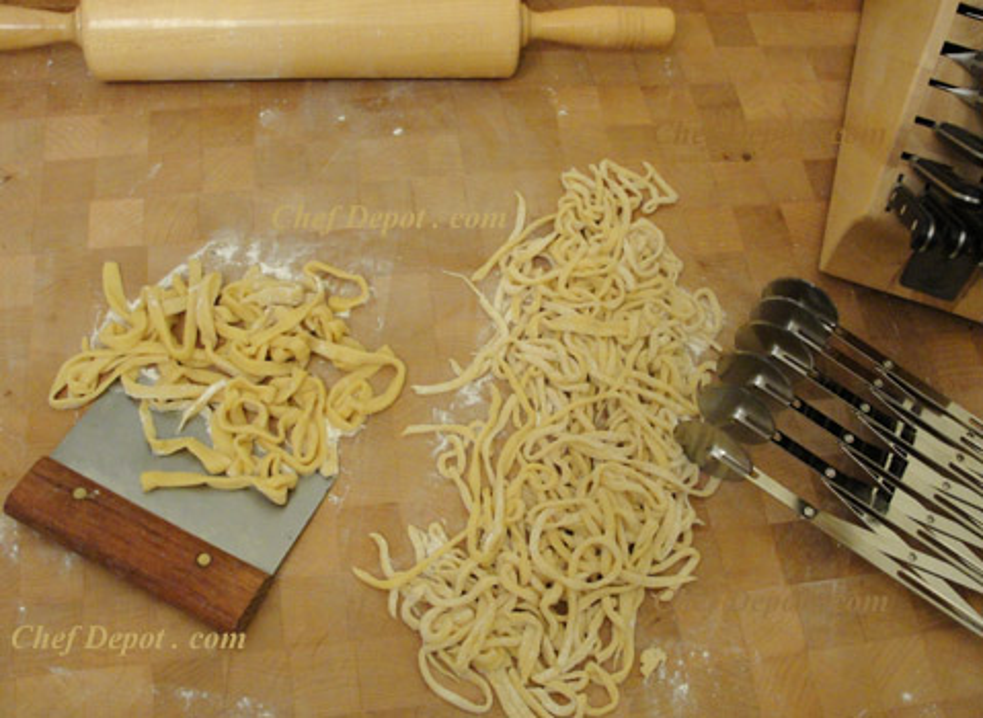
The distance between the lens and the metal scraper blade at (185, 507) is thirty-three inches.
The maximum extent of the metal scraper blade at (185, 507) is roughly six inches.
